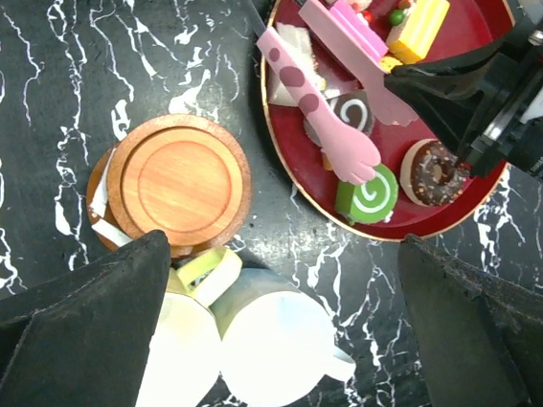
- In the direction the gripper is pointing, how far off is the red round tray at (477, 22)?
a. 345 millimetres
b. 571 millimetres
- a. 345 millimetres
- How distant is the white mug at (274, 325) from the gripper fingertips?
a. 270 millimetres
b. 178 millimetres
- b. 178 millimetres
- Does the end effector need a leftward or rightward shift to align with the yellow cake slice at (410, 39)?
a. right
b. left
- a. right
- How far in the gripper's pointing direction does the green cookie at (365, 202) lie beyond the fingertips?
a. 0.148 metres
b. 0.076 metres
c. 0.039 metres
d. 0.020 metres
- a. 0.148 metres
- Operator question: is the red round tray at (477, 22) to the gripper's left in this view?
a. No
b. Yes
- a. No
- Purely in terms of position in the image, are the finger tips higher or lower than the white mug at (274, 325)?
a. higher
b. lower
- a. higher
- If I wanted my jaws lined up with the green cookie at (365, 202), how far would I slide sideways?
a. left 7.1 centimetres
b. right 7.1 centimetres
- b. right 7.1 centimetres
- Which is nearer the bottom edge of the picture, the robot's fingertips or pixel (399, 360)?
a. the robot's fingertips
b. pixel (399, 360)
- b. pixel (399, 360)
